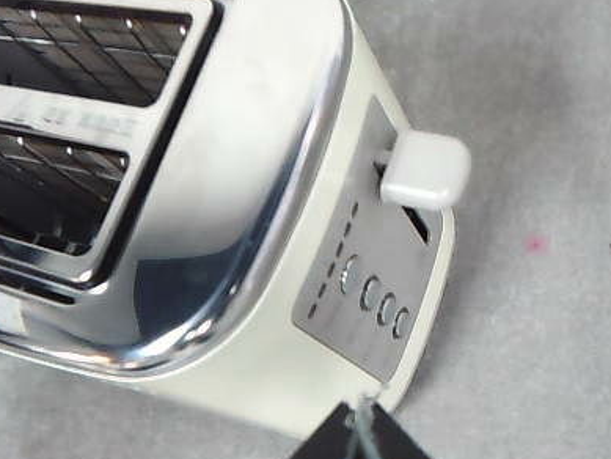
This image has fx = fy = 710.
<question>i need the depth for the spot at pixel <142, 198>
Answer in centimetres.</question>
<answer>22.5</answer>
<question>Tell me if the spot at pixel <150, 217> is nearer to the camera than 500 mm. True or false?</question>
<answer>True</answer>
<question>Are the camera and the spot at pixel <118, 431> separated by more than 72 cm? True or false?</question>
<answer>False</answer>
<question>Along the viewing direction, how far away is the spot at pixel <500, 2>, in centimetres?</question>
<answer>42.3</answer>
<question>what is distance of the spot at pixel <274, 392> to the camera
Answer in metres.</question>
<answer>0.245</answer>
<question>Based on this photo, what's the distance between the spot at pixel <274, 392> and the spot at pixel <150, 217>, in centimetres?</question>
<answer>7.4</answer>
